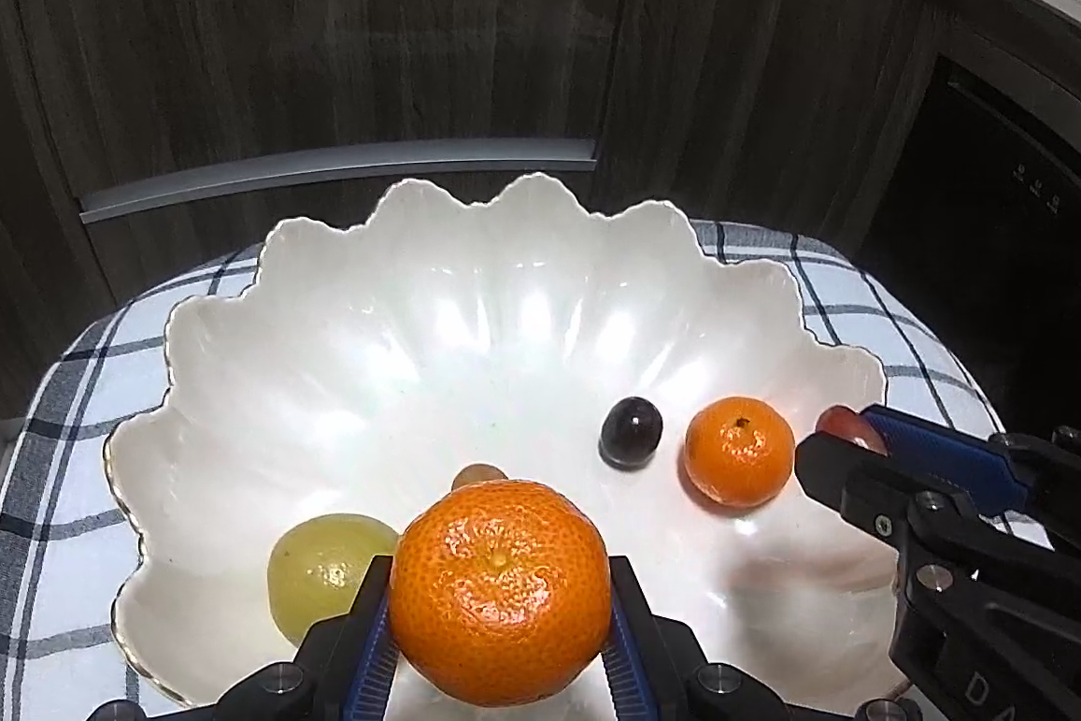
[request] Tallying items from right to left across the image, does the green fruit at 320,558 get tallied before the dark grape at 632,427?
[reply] no
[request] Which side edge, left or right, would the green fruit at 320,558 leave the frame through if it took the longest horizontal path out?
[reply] right
